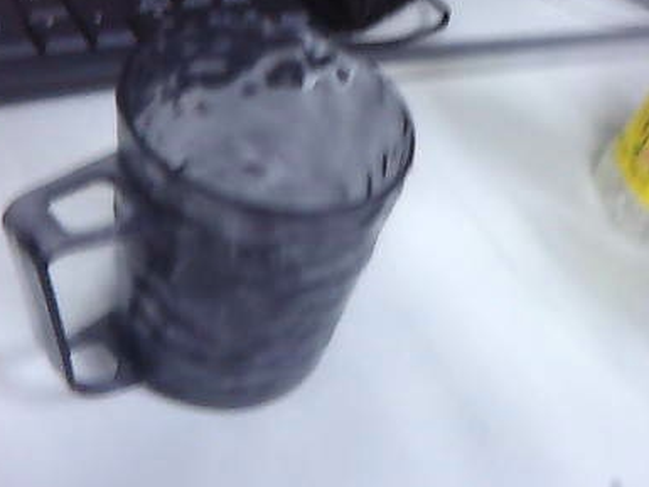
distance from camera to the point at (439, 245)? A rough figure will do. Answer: About 0.31 metres from the camera.
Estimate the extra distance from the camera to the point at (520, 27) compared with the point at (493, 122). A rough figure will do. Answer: The gap is 0.06 metres.
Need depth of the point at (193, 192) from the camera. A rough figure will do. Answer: 0.17 metres.
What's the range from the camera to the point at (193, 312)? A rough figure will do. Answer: Roughly 0.21 metres from the viewpoint.
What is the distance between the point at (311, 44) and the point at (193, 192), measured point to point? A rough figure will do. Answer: Around 0.07 metres.
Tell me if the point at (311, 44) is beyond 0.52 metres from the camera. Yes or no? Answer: No
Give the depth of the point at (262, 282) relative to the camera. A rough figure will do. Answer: I'd estimate 0.19 metres.
